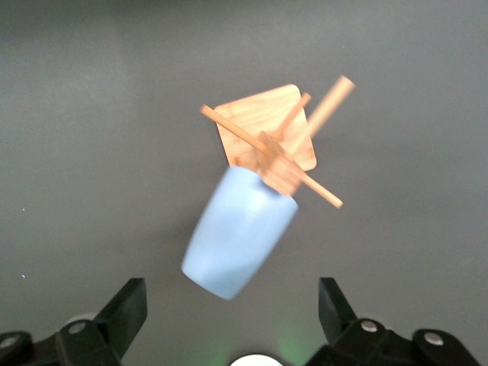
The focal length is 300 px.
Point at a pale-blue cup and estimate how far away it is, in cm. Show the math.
Pixel: (246, 216)
Opposite edges: (202, 213), (268, 254)
Span in pixels = √((268 − 202)² + (254 − 213)²) = 78 px
Real span ≈ 7.1 cm
Distance from the camera = focal length × real span / span in pixels = 300 × 7.1 / 78 = 27.3 cm
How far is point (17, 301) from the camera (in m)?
0.643
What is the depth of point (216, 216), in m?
0.263
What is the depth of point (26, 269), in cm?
62.6
